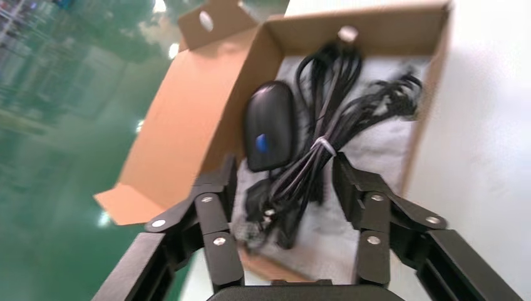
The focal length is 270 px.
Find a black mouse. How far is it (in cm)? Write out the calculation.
Pixel: (270, 133)
Edge pixels: (243, 127), (296, 124)
Span in pixels = √((296 - 243)² + (127 - 124)²) = 53 px
Physical span ≈ 5.4 cm
Distance = focal length · physical span / span in pixels = 270 · 5.4 / 53 = 27.5 cm
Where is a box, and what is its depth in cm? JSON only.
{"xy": [227, 61], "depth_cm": 30.8}
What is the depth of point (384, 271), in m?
0.079
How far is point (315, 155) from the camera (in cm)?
19.6
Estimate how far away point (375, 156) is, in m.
0.242
